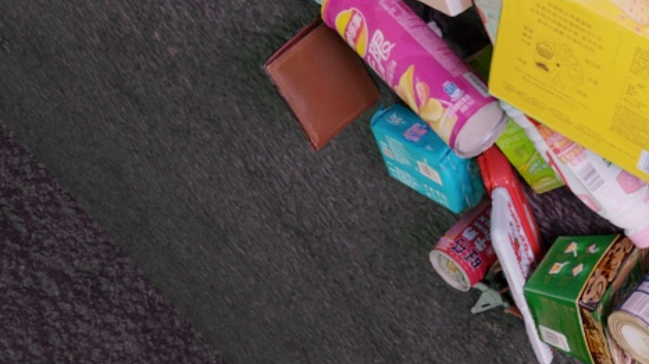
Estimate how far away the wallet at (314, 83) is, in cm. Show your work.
Endpoints: (286, 41), (351, 123)
Real size ≈ 11.6 cm
Size in the image = sqrt((351 - 286)^2 + (123 - 41)^2) = 105 px
Focal length ≈ 1280 px
Distance from the camera = focal length * real size / size in the image = 1280 * 11.6 / 105 = 141.4 cm
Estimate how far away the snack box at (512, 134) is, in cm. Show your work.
Endpoints: (473, 54), (546, 192)
Real size ≈ 15.4 cm
Size in the image = sqrt((546 - 473)^2 + (192 - 54)^2) = 156 px
Distance from the camera = focal length * real size / size in the image = 1280 * 15.4 / 156 = 126.4 cm
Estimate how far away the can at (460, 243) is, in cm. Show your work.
Endpoints: (489, 204), (431, 266)
Real size ≈ 9.5 cm
Size in the image = sqrt((489 - 431)^2 + (266 - 204)^2) = 85 px
Distance from the camera = focal length * real size / size in the image = 1280 * 9.5 / 85 = 143.1 cm
